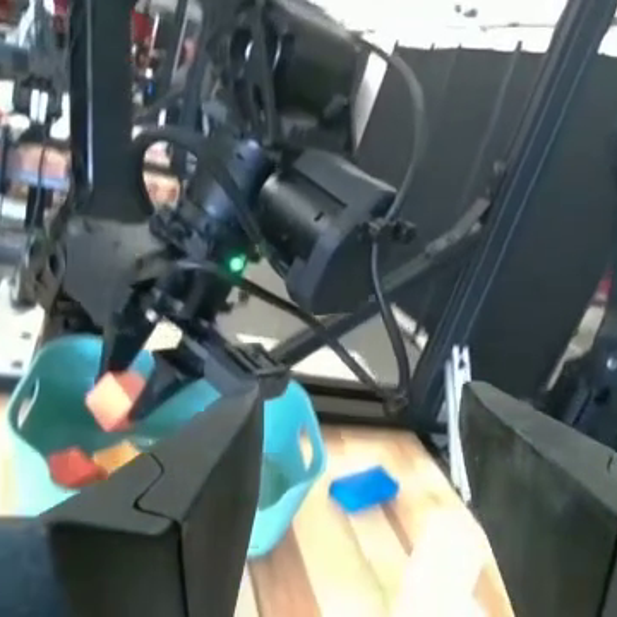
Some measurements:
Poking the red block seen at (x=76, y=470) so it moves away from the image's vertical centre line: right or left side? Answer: right
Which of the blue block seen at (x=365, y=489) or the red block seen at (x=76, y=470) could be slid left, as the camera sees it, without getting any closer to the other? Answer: the red block
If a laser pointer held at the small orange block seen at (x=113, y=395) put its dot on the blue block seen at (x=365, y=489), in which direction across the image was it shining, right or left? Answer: right
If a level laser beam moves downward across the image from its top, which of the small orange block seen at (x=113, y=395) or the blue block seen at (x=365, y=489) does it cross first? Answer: the small orange block
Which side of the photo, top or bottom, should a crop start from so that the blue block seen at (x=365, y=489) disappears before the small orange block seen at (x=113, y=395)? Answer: bottom
